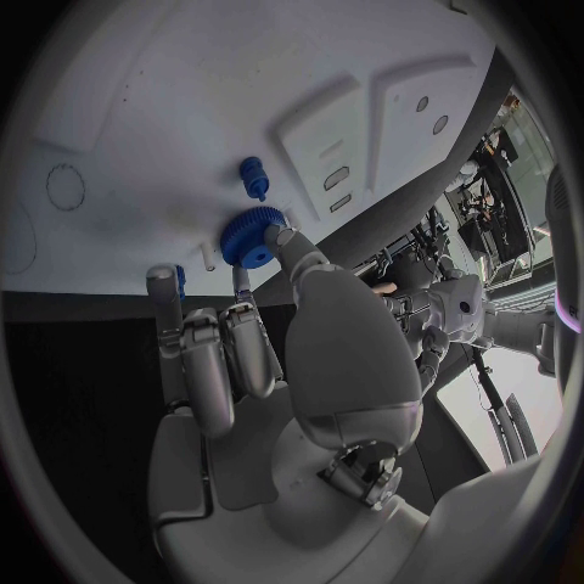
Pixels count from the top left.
[request] Quick check: how far is the spot at pixel (324, 180) from the small blue peg at (253, 177)?
Options: 1.3 in | 4.5 in | 2.4 in | 8.2 in
[reply] 2.4 in
[request] For this image, determine the depth of the small blue peg at (253, 177).
Options: 5.3 in | 15.2 in | 3.1 in | 8.9 in
[reply] 3.1 in
[request] Need depth of the spot at pixel (366, 136) from the camera.
Options: 6.4 in | 21.1 in | 3.5 in | 11.6 in
[reply] 3.5 in
[request] Checking: how far is the spot at pixel (324, 180) from my camera right now?
Options: 4.5 in | 3.2 in
[reply] 4.5 in
[request] Need depth of the spot at pixel (383, 123) from the camera.
Options: 10.3 in | 1.7 in | 3.1 in | 5.7 in
[reply] 3.1 in
